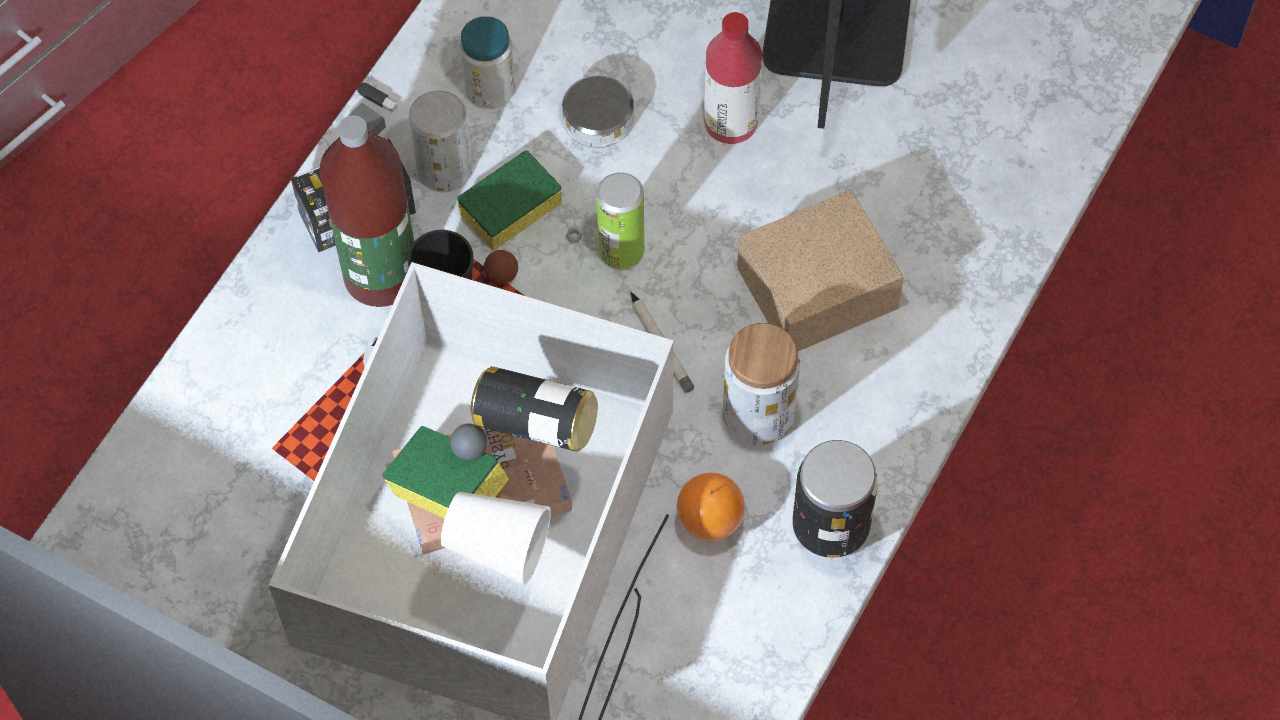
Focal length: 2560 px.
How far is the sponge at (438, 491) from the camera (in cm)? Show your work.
Physical size ≈ 6.7 cm
Endpoints: (429, 511), (455, 455)
Apparent size = √((455 - 429)² + (511 - 455)²) = 62 px
Distance = focal length · physical size / apparent size = 2560 · 6.7 / 62 = 276.6 cm
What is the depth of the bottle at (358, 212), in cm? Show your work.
Physical size ≈ 8.5 cm
Endpoints: (330, 219), (407, 202)
Apparent size = √((407 - 330)² + (219 - 202)²) = 79 px
Distance = focal length · physical size / apparent size = 2560 · 8.5 / 79 = 275.4 cm
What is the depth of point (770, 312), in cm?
291.1
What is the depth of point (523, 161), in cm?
300.2
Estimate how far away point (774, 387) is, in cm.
275.1
